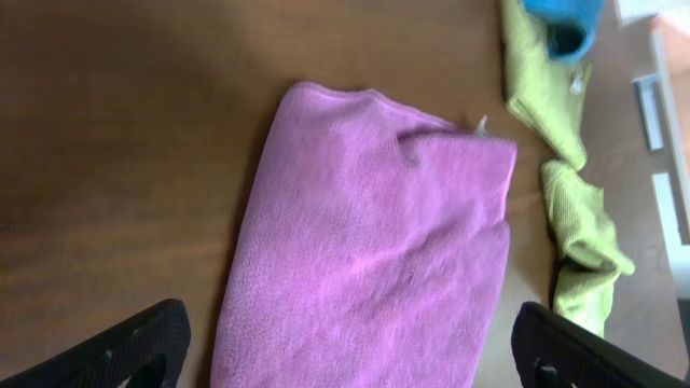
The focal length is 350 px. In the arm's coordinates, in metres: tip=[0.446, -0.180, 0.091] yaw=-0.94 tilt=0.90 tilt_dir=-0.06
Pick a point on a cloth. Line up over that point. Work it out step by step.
Cloth: pixel (368, 271)
Where the gripper would land: (225, 293)
Gap right in the picture ~ 0.092 m
Gap up in the picture ~ 0.009 m
Picture right, in the arm's axes = (cos(yaw), sin(yaw)) = (cos(-0.94), sin(-0.94)) = (0.590, -0.808)
Picture up, in the arm's axes = (-sin(yaw), cos(yaw)) = (0.808, 0.590)
Move = gap right * picture right + gap up * picture up = 0.092 * (0.590, -0.808) + 0.009 * (0.808, 0.590) = (0.062, -0.069) m
Target = tip + move = (0.446, -0.180) + (0.062, -0.069) = (0.508, -0.249) m
Length of the move = sqrt(0.062**2 + (-0.069)**2) = 0.093 m
Already lined up (within 0.02 m)? 0.093 >= 0.02, so no
